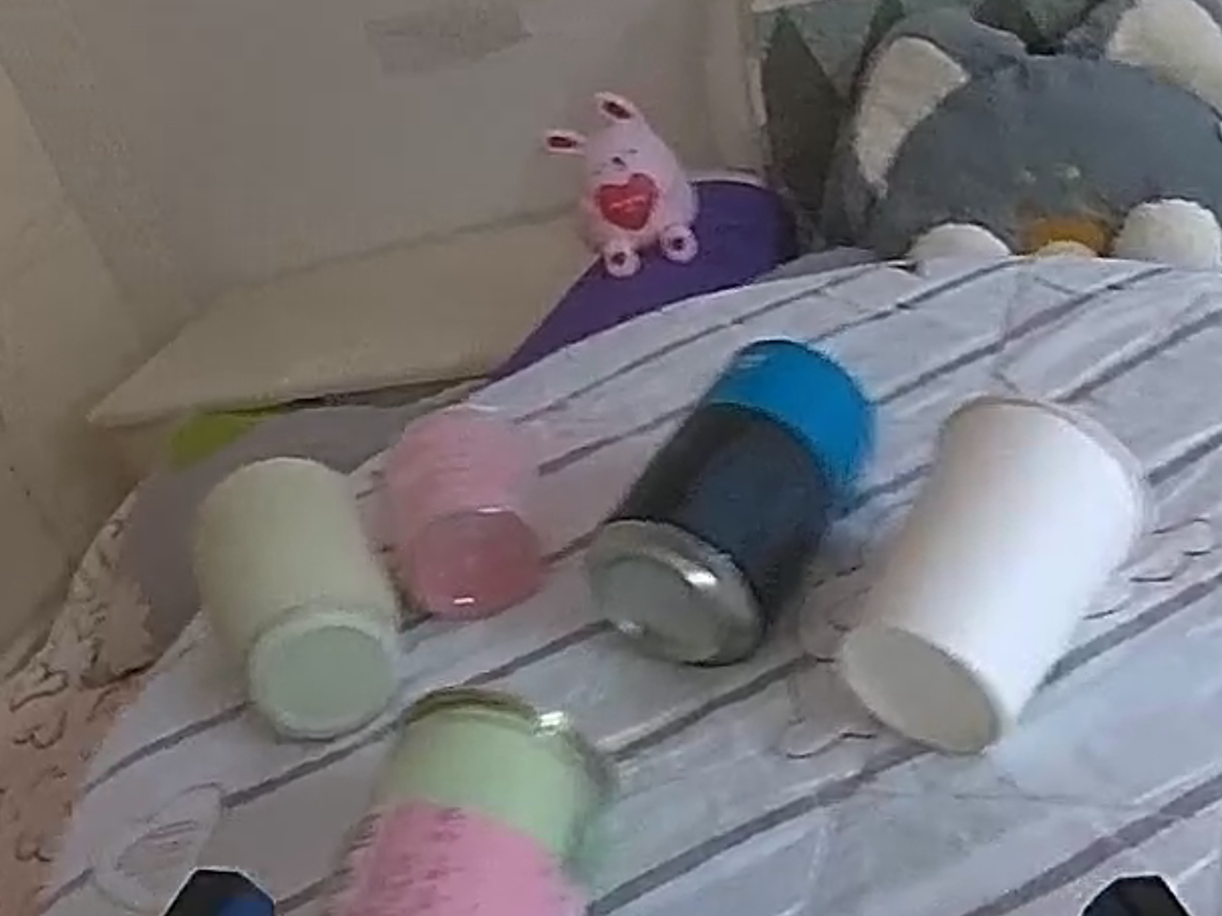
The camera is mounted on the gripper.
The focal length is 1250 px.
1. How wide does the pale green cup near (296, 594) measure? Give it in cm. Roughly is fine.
7cm
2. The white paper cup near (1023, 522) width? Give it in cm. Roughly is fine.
6cm
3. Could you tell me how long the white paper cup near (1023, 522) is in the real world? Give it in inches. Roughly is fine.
4in
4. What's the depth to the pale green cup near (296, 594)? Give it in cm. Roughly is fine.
44cm
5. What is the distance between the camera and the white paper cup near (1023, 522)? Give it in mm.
334mm
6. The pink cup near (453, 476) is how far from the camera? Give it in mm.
479mm
